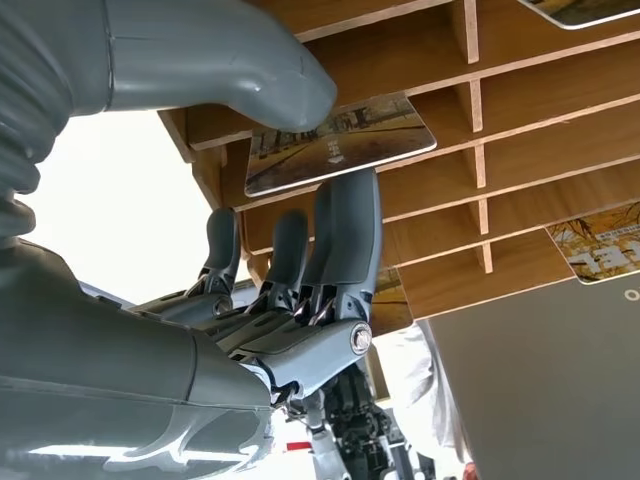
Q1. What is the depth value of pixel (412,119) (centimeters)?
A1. 12.9

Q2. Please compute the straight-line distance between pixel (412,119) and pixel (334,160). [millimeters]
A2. 29

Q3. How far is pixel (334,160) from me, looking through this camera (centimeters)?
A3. 12.1

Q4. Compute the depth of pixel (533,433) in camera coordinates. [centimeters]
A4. 27.5

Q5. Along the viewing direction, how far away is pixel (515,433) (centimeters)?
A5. 27.8

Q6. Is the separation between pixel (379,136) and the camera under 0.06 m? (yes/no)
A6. No

